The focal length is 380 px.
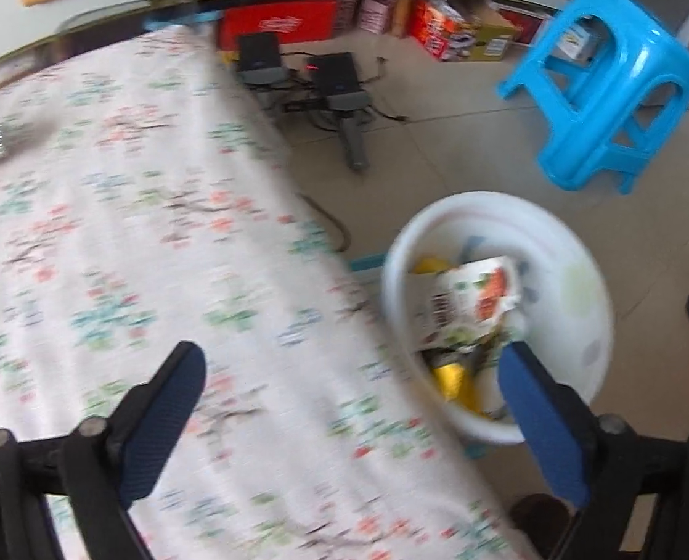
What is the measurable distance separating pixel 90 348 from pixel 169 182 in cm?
11.4

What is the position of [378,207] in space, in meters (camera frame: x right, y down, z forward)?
(0.059, -0.125, 0.645)

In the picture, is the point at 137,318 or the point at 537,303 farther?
the point at 537,303

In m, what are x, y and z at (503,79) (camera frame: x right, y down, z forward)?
(0.477, -0.587, 0.942)

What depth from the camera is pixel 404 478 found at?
17.2cm

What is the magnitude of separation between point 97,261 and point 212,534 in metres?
0.160

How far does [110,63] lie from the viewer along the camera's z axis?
0.251 metres

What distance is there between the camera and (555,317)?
311 mm

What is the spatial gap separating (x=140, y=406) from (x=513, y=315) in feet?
1.117

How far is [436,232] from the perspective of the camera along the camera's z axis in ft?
0.933

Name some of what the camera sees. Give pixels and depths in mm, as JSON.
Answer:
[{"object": "white bucket", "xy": [580, 251], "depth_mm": 268}, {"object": "floral tablecloth", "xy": [118, 238], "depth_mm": 196}, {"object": "blue stool", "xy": [611, 84], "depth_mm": 572}, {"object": "printed snack wrapper", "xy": [472, 297], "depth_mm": 288}]

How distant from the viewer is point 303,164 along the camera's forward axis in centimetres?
65.4

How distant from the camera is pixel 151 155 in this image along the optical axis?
22.3 cm

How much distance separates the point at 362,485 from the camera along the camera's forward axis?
0.168 m

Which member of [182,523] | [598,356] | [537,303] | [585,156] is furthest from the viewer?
[585,156]

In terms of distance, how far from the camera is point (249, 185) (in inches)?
8.96

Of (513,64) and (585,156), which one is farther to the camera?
(513,64)

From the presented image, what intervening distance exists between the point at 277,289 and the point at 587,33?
1695mm
